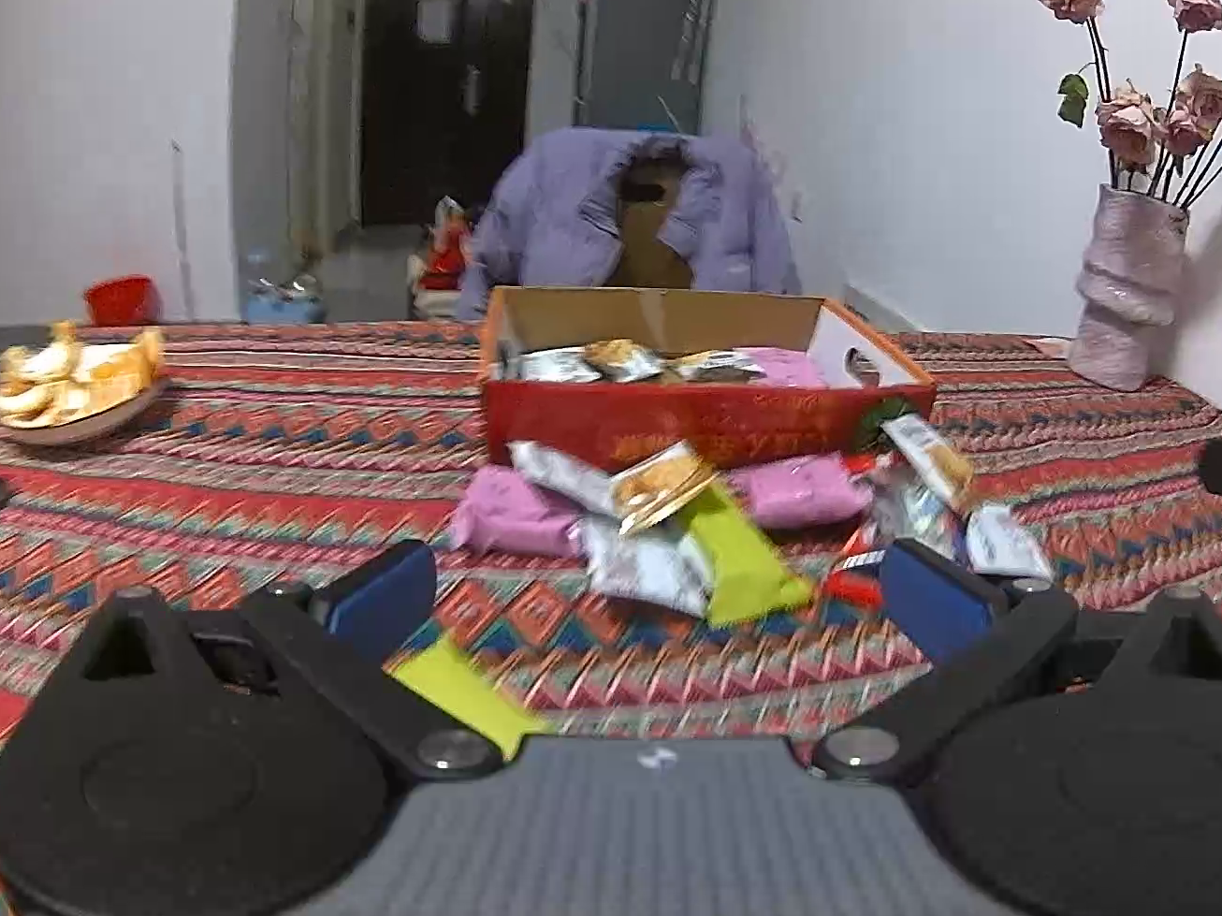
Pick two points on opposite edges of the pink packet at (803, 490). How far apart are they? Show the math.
Actual span ≈ 7.7 cm
Edges: (740, 498), (863, 484)
Apparent span = √((863 − 740)² + (498 − 484)²) = 124 px
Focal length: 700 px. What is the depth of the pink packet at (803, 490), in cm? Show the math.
Distance from the camera = focal length × actual span ÷ apparent span = 700 × 7.7 ÷ 124 = 43.5 cm
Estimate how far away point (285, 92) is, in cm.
285.0
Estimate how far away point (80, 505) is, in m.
0.345
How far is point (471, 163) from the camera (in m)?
4.576
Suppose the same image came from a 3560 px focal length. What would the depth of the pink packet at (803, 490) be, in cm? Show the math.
Distance from the camera = focal length × actual span ÷ apparent span = 3560 × 7.7 ÷ 124 = 221.1 cm
